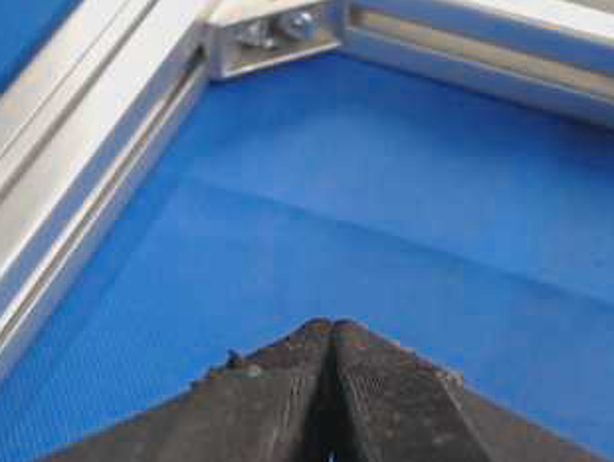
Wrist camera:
(1) In this photo, does the point at (x=379, y=90) lie less than 14cm from the point the shot was taken from?
Solution: No
(2) From the point at (x=407, y=236), how far is the point at (x=379, y=90)?
Solution: Around 5.1cm.
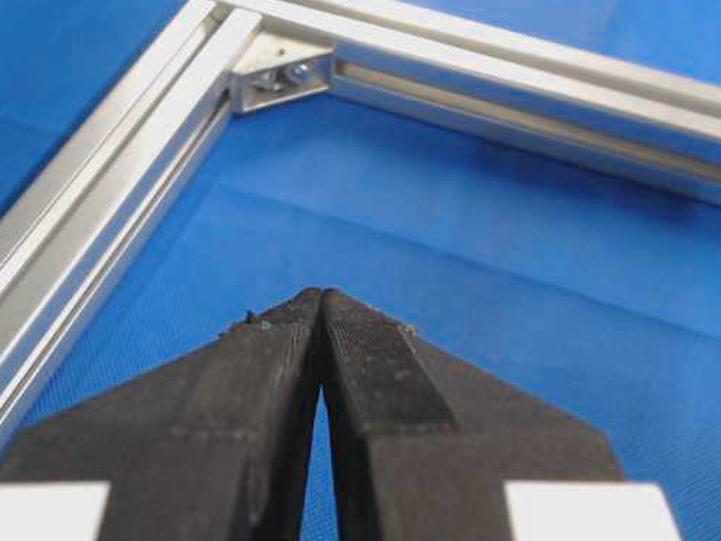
(3) In this photo, does the point at (x=557, y=123) lie less than 74cm from the point the shot was taken from?
Solution: Yes
(4) From the point at (x=557, y=123), how far is the point at (x=425, y=510)?
Solution: Around 25.4cm.
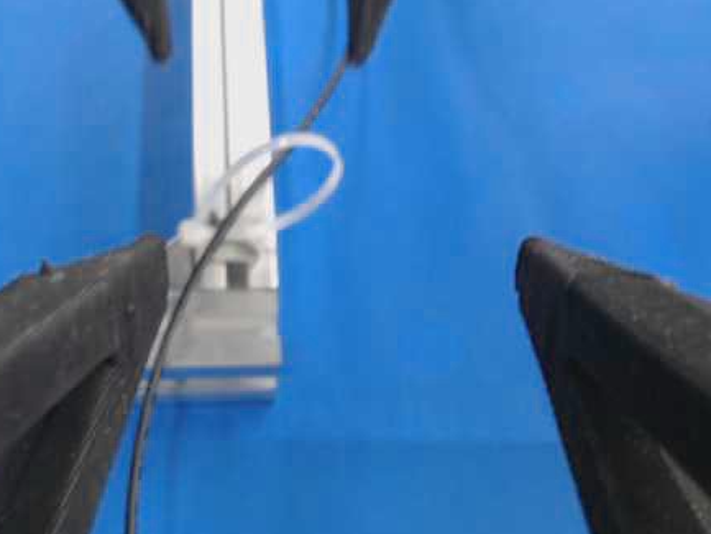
(5) In this photo, does the point at (x=465, y=147) lie less than 24cm from the point the shot was taken from?
Solution: No
(6) From the point at (x=477, y=344), how far is the point at (x=271, y=478)?
Solution: Around 9.7cm.
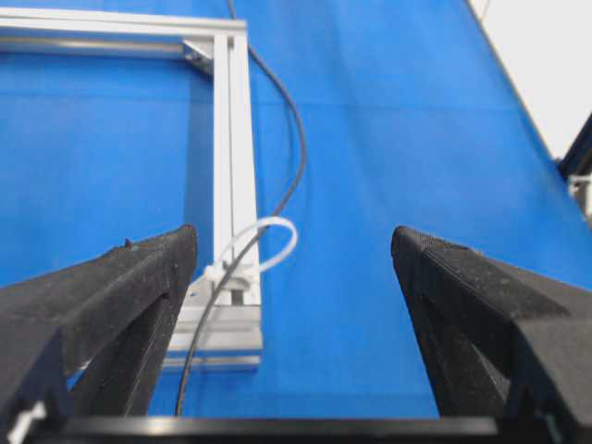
(7) In this photo, does the point at (x=82, y=348) lie less than 6cm from the point the shot was taken from?
Solution: No
(8) From the point at (x=356, y=363), how far is the point at (x=249, y=401)?
Solution: Around 7.2cm.
